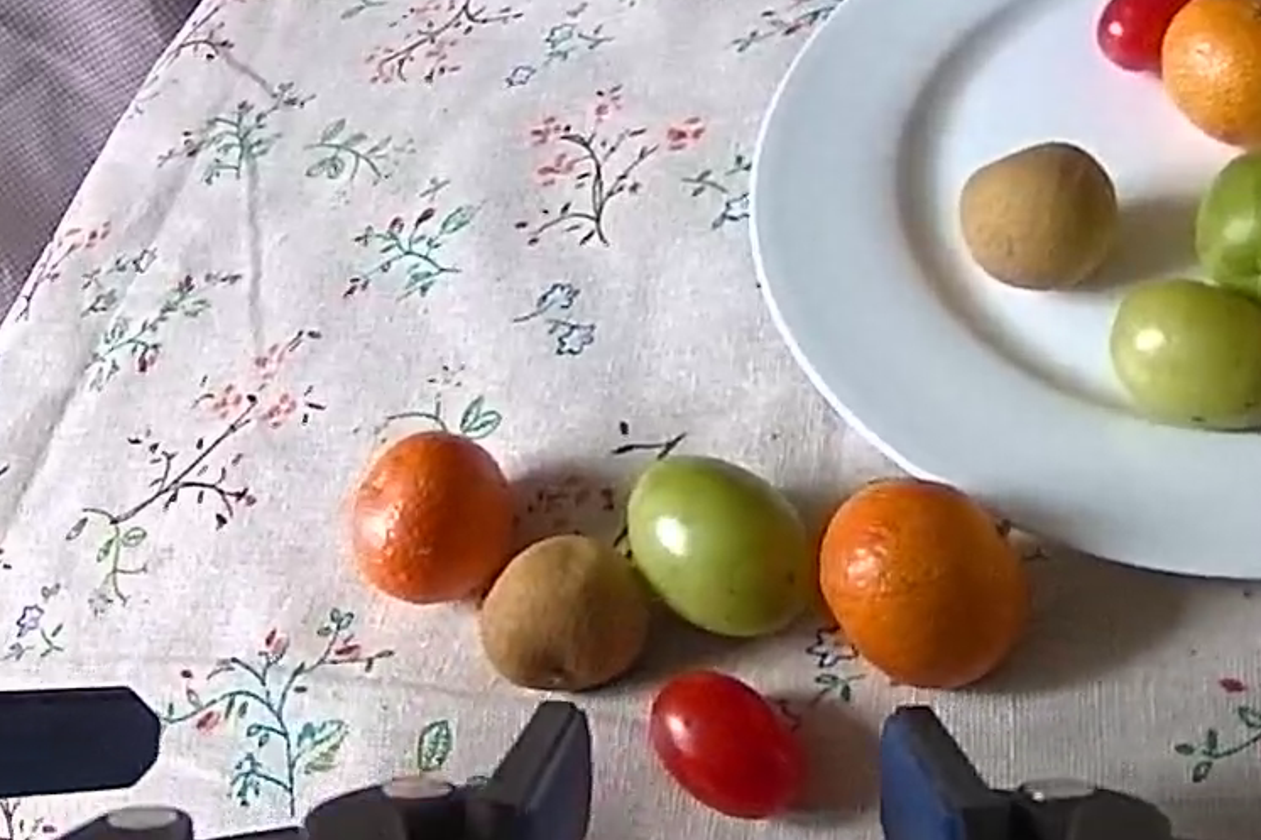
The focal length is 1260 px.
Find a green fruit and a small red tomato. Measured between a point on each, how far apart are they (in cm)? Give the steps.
Green fruit: pixel (719, 543), depth ≈ 20.3 cm
Small red tomato: pixel (726, 744), depth ≈ 18.3 cm
Offset in the image plane ≈ 2.8 cm
Depth offset = 20.3 − 18.3 = 2.0 cm
Straight-line distance = √(offset in the image plane² + depth offset²) = √(2.8² + 2.0²) = 3.4 cm
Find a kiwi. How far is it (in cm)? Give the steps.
Pixel: (567, 612)
Edge pixels: (507, 679), (626, 559)
Apparent size = √((626 − 507)² + (679 − 559)²) = 169 px
Real size ≈ 2.9 cm
Distance from the camera = focal length × real size / apparent size = 1260 × 2.9 / 169 = 21.6 cm
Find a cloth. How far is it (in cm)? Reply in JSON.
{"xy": [438, 146], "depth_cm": 33.6}
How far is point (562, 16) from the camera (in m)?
0.354
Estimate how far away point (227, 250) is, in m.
0.340
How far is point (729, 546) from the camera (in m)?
0.203
